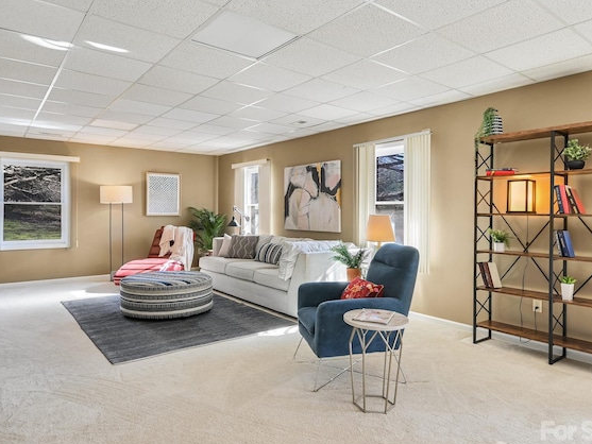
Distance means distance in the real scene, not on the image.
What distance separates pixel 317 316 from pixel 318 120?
3.32m

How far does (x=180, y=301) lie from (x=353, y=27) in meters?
3.36

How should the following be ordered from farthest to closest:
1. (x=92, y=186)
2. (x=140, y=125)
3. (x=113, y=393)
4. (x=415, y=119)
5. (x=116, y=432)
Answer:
(x=92, y=186), (x=140, y=125), (x=415, y=119), (x=113, y=393), (x=116, y=432)

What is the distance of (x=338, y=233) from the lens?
5925 millimetres

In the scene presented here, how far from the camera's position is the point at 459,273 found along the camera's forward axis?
440cm

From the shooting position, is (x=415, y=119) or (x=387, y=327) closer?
(x=387, y=327)

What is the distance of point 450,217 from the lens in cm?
449

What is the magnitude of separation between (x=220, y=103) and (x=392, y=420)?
3.69 m

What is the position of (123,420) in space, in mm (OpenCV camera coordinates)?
(-1019, 1176, 2453)

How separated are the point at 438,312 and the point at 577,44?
2.91m

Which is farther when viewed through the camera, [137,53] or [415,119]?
[415,119]

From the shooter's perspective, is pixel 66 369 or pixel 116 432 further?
pixel 66 369

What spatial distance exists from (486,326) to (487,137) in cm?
178

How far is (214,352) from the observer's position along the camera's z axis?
3.65m

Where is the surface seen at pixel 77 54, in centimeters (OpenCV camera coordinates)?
(-171, -131, 329)

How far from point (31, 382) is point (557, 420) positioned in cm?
353

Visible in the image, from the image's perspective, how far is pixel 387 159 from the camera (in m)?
5.42

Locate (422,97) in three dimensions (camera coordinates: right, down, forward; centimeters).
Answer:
(134, -132, 430)

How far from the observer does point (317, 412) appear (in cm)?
253

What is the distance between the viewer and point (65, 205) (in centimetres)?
735

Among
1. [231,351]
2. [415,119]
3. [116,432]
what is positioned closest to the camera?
[116,432]

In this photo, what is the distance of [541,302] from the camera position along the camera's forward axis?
12.3 ft

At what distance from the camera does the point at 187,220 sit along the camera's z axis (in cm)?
863
